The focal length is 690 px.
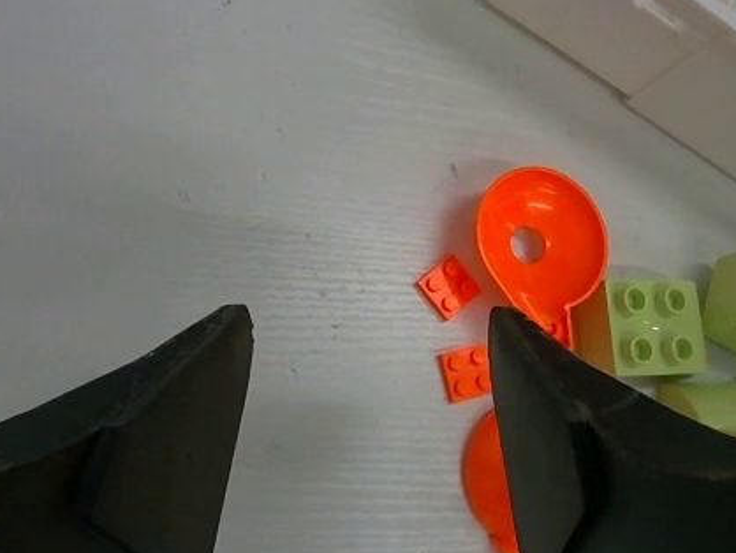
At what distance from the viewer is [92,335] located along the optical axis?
0.19m

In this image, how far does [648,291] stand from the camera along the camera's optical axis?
0.729ft

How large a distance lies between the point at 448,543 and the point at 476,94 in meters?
0.15

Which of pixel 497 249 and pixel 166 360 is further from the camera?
pixel 497 249

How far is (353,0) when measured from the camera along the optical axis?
23.6 centimetres

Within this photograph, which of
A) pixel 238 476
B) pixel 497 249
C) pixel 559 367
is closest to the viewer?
pixel 559 367

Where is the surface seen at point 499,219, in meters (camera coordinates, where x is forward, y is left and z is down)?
(0.218, -0.042, -0.018)

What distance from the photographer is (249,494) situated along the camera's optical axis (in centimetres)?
19.5

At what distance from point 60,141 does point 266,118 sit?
0.06 meters

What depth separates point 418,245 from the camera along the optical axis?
22.4 centimetres

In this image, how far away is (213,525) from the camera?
125 millimetres

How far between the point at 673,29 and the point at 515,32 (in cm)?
6.0

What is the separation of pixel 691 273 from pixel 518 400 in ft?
0.55

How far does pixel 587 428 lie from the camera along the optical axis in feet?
0.27

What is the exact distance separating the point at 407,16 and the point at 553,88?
61mm

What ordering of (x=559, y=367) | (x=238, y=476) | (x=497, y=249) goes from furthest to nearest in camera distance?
(x=497, y=249) > (x=238, y=476) > (x=559, y=367)

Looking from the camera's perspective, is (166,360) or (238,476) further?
(238,476)

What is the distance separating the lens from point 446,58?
242 millimetres

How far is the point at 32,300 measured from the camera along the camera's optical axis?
0.622 ft

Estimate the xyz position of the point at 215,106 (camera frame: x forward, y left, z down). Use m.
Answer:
(0.215, 0.047, -0.053)

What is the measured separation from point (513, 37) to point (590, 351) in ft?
0.39

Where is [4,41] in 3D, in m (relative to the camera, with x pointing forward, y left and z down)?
(0.201, 0.105, -0.068)
